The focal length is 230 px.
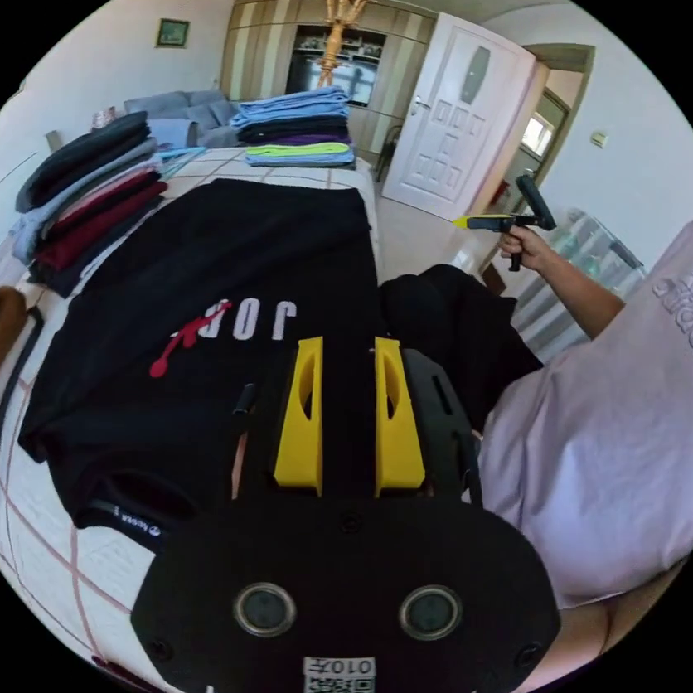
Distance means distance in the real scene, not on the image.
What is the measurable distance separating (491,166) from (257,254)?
2840 mm

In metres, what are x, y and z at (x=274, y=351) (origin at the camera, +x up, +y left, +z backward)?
(-0.006, 0.096, -0.303)

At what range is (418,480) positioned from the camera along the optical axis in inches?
2.44

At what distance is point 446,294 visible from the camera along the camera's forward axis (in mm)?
522

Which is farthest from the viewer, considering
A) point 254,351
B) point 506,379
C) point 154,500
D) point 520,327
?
point 520,327

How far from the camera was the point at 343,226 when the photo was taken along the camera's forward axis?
1.615 feet

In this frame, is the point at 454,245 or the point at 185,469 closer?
the point at 185,469

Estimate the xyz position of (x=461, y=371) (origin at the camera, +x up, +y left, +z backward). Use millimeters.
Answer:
(-50, -226, -427)

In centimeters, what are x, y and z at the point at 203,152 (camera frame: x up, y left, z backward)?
(102.5, 74.7, -82.7)

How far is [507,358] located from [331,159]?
3.131 ft

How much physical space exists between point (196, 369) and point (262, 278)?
18.6 centimetres

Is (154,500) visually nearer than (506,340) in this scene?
Yes

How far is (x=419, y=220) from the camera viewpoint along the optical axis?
2222 mm

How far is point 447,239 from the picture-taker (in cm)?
212.5

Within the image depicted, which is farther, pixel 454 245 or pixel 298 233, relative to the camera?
pixel 454 245

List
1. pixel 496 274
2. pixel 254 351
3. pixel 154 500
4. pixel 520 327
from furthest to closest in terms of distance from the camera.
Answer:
pixel 496 274
pixel 520 327
pixel 254 351
pixel 154 500

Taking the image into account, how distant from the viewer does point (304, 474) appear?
0.208 feet

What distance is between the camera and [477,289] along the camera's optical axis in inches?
21.41

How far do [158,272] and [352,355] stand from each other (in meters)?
0.366

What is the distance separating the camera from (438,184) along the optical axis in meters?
2.131

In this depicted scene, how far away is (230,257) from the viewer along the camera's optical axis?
360 mm

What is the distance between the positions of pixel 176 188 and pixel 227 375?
2.622 ft

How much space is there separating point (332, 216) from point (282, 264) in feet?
0.696
